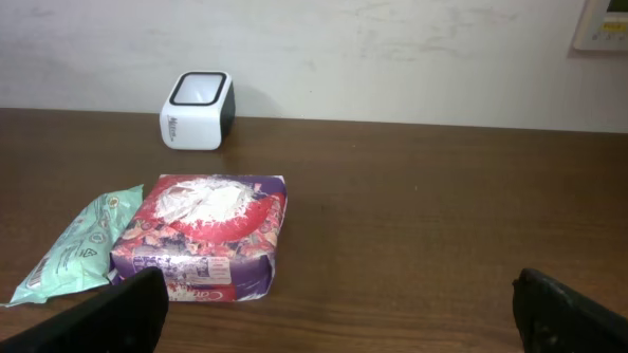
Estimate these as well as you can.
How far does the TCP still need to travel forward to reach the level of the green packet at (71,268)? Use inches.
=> I'd say 5.4 inches.
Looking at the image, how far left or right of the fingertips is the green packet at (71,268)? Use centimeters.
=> 21.2 centimeters left, roughly.
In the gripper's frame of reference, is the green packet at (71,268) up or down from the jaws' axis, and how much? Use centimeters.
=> Move 12.0 centimeters down.
